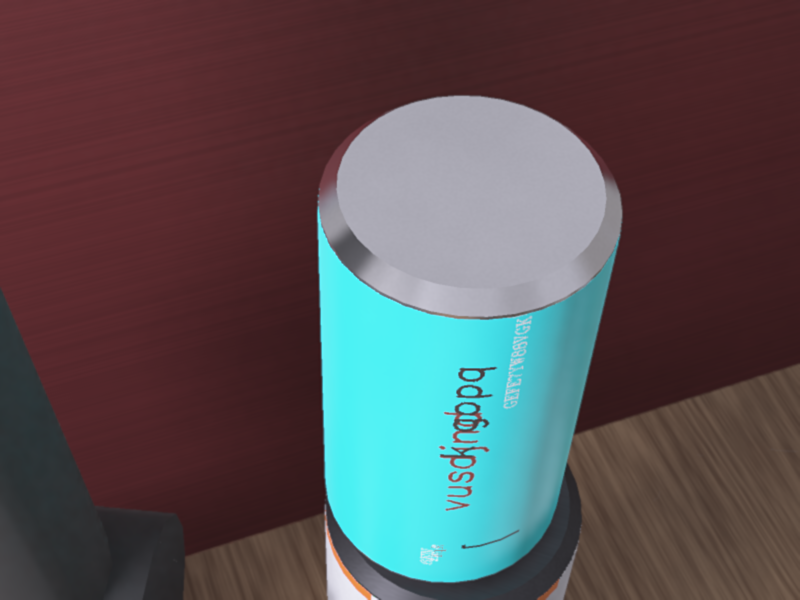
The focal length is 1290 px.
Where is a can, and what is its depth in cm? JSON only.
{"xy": [457, 328], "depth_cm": 26.3}
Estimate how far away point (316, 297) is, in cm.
73.2
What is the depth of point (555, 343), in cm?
27.6
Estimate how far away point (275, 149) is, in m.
0.635
